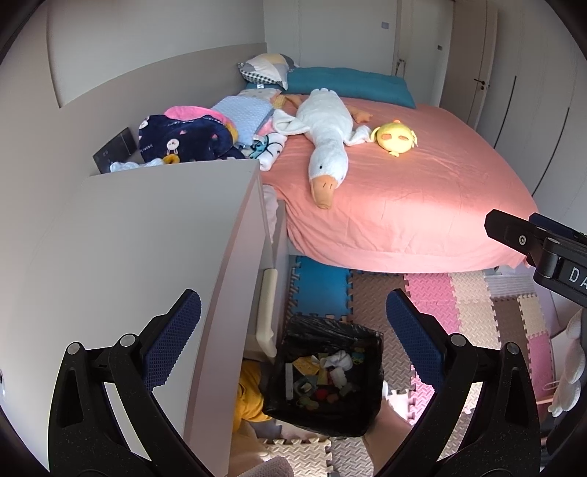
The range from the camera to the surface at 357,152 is 0.919 m.
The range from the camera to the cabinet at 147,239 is 0.254 m.
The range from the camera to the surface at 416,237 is 0.833 m.
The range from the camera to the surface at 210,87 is 1.014 m.
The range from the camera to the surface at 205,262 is 0.232 m.
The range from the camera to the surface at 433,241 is 0.832 m.
